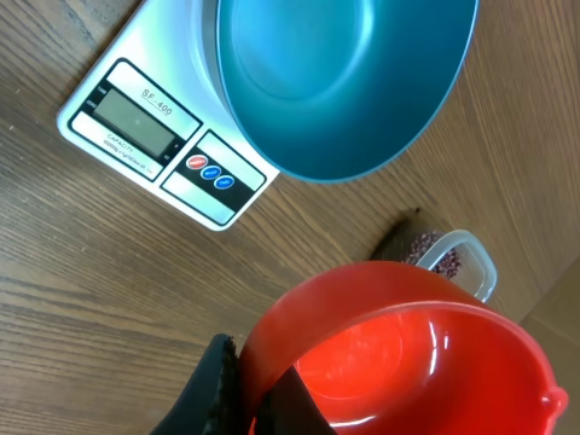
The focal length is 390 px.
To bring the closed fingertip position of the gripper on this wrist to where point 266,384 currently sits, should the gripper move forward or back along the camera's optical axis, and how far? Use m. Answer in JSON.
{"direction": "back", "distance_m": 0.026}

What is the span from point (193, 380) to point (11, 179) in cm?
23.6

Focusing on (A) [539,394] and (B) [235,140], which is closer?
(A) [539,394]

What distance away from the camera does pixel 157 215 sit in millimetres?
300

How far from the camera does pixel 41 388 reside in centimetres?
30.9

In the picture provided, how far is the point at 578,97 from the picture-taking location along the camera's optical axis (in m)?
0.568

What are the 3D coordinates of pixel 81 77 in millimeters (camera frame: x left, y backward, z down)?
(130, -232, -87)

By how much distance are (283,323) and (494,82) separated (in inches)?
18.63

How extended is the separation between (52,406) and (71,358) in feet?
0.177

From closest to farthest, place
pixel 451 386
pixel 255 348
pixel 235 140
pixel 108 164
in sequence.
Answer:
pixel 255 348 → pixel 451 386 → pixel 108 164 → pixel 235 140

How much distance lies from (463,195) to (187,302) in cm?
37.0

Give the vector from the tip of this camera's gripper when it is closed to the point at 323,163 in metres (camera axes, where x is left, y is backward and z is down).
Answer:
(-0.030, -0.157, -0.068)

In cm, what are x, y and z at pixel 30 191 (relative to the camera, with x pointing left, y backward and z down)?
(17.1, -24.3, -1.7)

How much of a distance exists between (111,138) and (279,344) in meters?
0.215

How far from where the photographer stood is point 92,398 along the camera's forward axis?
0.341m

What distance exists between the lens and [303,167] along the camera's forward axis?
9.41 inches

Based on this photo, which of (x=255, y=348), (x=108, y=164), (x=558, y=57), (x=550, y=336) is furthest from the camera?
(x=550, y=336)

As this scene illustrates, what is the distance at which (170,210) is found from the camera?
0.305 meters

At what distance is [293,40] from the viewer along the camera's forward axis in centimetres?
26.0

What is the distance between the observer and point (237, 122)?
0.190 m

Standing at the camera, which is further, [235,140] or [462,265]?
[462,265]

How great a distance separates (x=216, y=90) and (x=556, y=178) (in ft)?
2.040

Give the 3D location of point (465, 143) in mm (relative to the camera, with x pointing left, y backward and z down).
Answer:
(-203, -475, -86)

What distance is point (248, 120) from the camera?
0.241 meters

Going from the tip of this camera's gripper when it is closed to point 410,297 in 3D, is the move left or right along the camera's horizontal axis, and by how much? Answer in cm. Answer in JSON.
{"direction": "right", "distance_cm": 3.2}

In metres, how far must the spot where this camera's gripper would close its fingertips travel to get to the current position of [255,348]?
0.019

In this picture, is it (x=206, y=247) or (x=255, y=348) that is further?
(x=206, y=247)
